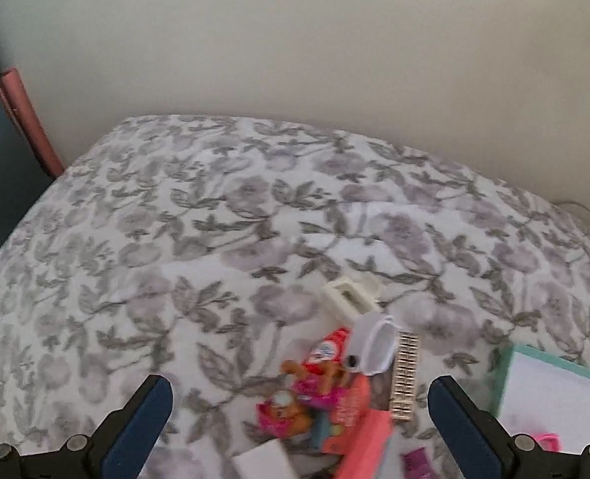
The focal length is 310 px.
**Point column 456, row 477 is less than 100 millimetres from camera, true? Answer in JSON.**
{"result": false}

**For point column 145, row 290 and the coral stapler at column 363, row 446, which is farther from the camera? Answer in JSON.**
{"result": "point column 145, row 290"}

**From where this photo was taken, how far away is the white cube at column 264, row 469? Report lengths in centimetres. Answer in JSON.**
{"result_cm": 18.2}

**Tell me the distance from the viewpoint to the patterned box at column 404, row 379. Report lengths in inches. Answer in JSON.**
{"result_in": 9.0}

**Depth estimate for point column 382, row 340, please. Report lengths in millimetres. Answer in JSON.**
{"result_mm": 252}

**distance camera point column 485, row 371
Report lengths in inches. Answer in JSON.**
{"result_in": 9.2}

